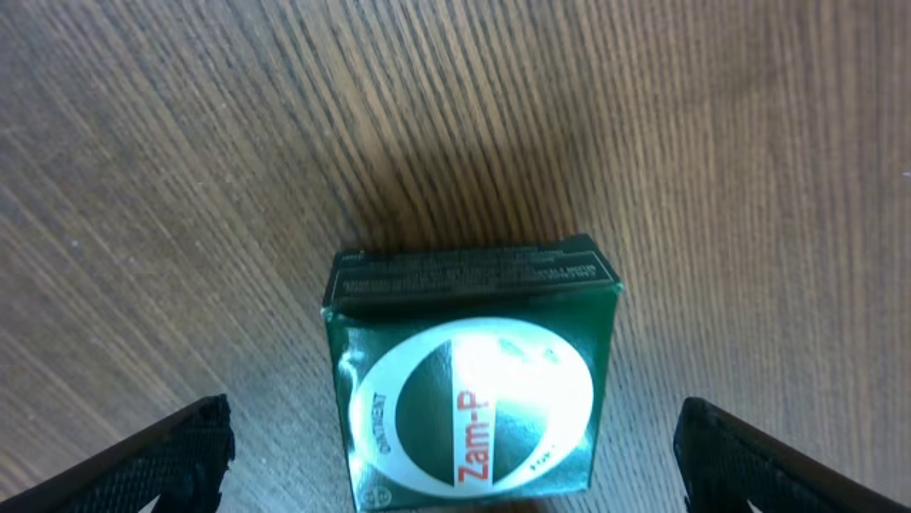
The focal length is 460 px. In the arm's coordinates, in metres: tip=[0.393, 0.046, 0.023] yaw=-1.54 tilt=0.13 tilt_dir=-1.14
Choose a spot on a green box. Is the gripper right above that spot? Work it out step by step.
Green box: pixel (470, 329)
Going straight down, the gripper lands at: (448, 393)
Error right in the picture ≈ 0.005 m
Error up in the picture ≈ 0.017 m
Picture right, in the arm's axes = (cos(yaw), sin(yaw)) = (cos(-1.54), sin(-1.54)) = (0.031, -1.000)
Picture up, in the arm's axes = (-sin(yaw), cos(yaw)) = (1.000, 0.031)
Move = error right × picture right + error up × picture up = 0.005 × (0.031, -1.000) + 0.017 × (1.000, 0.031) = (0.017, -0.004) m
New position = tip + move = (0.393, 0.046) + (0.017, -0.004) = (0.410, 0.042) m
Distance to move = √(0.017² + (-0.004)²) = 0.017 m
Lined up (within 0.02 m)? 0.017 < 0.02, so yes
